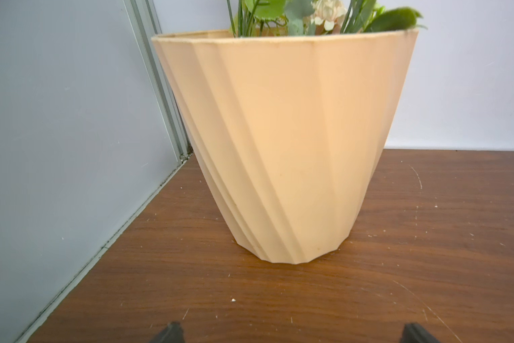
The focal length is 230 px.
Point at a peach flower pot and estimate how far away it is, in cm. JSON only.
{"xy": [281, 146], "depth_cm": 14.7}
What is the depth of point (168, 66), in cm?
13.5
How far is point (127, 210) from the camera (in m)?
0.35
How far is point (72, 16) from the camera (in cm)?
27.9
